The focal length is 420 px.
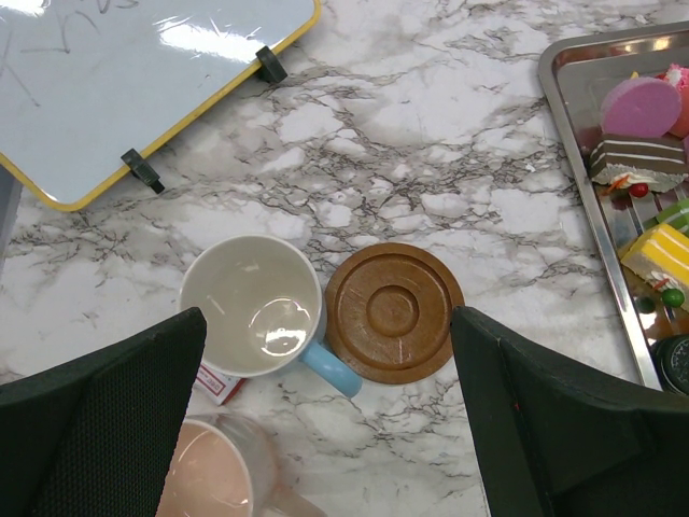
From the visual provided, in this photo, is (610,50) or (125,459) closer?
(125,459)

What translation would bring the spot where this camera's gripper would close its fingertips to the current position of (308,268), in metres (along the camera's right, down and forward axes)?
(-0.016, -0.016, 0.091)

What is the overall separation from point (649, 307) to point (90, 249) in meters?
0.46

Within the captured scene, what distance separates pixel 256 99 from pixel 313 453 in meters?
0.32

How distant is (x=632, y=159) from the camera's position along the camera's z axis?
330 mm

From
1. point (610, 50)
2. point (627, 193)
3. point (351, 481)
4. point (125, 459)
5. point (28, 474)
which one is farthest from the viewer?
point (610, 50)

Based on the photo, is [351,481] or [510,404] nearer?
[510,404]

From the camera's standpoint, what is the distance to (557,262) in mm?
338

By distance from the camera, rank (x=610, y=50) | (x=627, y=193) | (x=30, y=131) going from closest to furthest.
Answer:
(x=30, y=131) < (x=627, y=193) < (x=610, y=50)

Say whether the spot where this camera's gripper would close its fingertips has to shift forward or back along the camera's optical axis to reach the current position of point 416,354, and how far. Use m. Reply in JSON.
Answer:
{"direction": "forward", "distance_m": 0.165}

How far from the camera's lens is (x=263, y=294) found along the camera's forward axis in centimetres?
32.3

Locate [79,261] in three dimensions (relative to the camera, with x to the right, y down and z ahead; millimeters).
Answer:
(-231, -3, 359)

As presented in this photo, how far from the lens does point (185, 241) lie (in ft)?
1.18

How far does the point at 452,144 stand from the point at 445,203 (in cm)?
5.8

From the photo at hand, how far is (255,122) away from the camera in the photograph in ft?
1.29

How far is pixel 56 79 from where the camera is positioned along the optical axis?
32.7cm

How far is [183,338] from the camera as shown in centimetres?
12.9

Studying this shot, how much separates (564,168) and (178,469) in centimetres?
39.2

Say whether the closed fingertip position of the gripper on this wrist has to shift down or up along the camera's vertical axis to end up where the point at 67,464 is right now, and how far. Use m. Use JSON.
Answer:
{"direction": "down", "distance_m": 0.018}

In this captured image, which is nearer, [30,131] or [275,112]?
[30,131]

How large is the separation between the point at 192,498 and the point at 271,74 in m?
0.35

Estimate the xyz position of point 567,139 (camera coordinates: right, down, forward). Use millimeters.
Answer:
(188, -107, 359)

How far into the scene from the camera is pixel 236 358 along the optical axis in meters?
0.27

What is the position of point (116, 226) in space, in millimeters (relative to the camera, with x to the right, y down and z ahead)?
(-203, -33, 367)

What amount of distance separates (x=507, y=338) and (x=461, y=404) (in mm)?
224

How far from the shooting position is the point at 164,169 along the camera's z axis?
382mm

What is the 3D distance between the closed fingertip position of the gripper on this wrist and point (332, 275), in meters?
0.18
